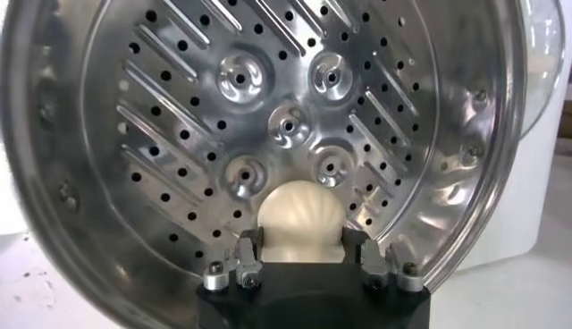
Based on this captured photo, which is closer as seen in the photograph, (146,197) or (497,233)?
(146,197)

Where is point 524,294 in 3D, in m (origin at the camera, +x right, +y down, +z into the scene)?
(0.383, 0.210, 0.473)

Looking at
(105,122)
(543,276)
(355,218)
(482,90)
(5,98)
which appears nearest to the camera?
(5,98)

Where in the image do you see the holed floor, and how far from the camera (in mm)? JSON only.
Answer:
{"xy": [223, 134], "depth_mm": 217}

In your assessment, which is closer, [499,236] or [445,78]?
[445,78]

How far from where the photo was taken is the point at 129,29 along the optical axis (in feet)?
0.600

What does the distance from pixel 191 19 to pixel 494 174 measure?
238 millimetres

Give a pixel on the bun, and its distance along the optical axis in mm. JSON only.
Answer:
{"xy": [301, 219], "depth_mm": 217}

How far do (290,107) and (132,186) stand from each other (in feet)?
0.416

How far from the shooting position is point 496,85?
206mm

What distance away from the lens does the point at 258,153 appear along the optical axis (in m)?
0.228

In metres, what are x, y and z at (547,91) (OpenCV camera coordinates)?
(0.429, -0.123, 0.482)

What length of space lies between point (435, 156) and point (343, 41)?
13.1cm

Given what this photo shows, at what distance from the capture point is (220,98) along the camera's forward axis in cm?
21.0

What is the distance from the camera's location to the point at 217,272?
145mm

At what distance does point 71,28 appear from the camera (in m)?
0.155

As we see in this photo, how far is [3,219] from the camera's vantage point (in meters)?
0.309

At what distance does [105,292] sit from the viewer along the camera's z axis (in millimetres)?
158

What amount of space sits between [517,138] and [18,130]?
0.946ft
